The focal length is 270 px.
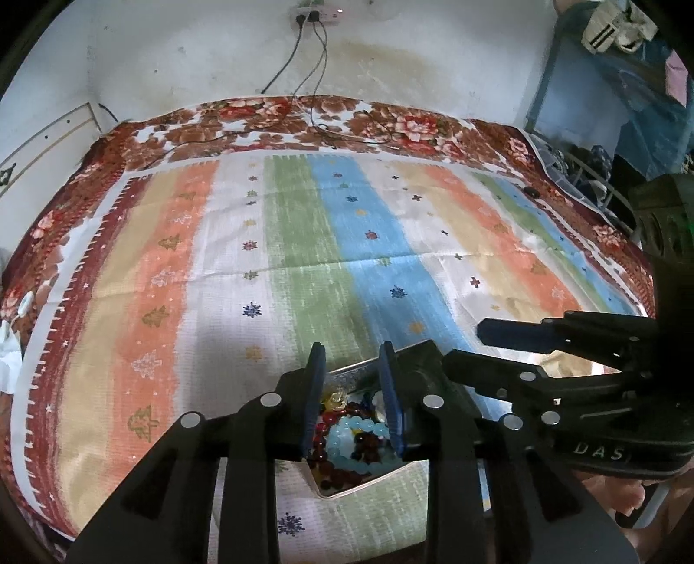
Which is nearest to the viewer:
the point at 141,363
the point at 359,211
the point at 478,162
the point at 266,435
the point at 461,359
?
the point at 266,435

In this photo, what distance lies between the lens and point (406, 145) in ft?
2.646

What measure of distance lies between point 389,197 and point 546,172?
1.037 metres

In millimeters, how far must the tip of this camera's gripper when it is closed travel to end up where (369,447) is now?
140

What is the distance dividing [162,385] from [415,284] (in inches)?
13.55

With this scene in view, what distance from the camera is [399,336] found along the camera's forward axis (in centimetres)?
30.7

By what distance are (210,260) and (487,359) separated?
35.6 centimetres

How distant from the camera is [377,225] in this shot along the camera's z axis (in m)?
0.448

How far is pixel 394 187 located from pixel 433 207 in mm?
102

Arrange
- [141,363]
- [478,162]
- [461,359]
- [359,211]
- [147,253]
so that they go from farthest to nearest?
[478,162] > [359,211] > [147,253] > [141,363] > [461,359]

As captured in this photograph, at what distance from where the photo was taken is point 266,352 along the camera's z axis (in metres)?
0.267

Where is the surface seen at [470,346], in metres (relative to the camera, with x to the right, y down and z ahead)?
(0.148, 0.074, 0.302)

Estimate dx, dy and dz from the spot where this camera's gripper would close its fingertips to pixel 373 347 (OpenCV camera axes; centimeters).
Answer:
(2.5, 3.4, 16.4)

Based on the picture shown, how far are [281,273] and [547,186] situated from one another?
1156 mm

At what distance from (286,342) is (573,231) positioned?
93.4 centimetres

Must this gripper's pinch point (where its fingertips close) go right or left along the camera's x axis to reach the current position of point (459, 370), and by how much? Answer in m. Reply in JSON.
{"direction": "right", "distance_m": 0.053}

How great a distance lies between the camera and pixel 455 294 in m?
0.367

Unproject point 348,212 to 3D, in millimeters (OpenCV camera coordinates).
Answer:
(-6, -131, 461)

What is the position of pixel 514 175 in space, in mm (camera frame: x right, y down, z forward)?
(666, -458, 877)

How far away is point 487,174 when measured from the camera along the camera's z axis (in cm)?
80.2

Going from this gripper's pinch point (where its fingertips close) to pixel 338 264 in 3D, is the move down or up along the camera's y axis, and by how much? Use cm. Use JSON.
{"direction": "up", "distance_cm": 6.6}

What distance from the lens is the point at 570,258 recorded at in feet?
1.722

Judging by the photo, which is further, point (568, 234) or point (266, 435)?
point (568, 234)

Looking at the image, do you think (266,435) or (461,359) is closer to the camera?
(266,435)

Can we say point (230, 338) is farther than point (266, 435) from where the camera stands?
Yes

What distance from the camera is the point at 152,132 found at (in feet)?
1.986

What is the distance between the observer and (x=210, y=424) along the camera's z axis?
0.065 meters
